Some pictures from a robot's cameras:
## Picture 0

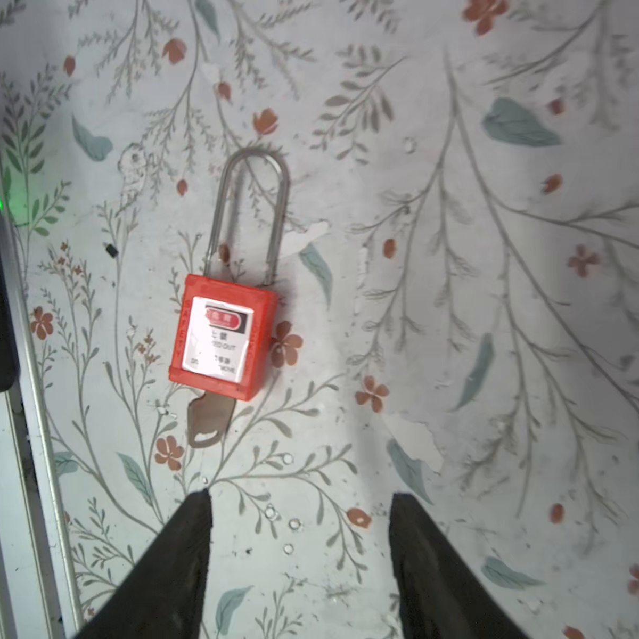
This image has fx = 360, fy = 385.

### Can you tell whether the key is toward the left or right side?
left

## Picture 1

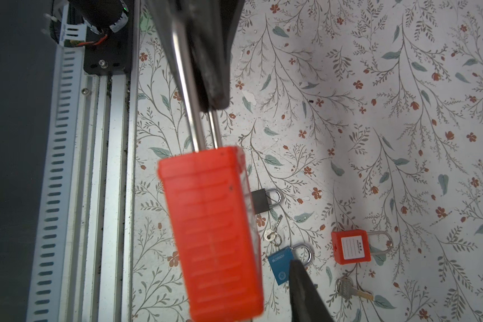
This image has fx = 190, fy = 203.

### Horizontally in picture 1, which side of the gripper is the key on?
right

